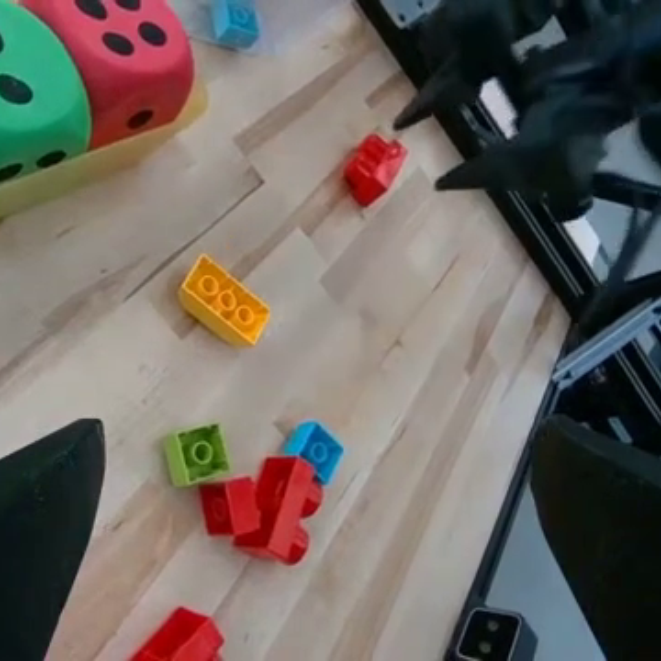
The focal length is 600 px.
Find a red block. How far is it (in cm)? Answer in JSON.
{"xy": [379, 156], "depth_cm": 52.9}
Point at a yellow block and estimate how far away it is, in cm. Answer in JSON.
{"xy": [221, 303], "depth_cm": 39.1}
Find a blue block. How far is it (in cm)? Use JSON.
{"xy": [314, 443], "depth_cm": 40.7}
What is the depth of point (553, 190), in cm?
36.7
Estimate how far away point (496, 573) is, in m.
0.510
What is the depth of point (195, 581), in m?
0.355
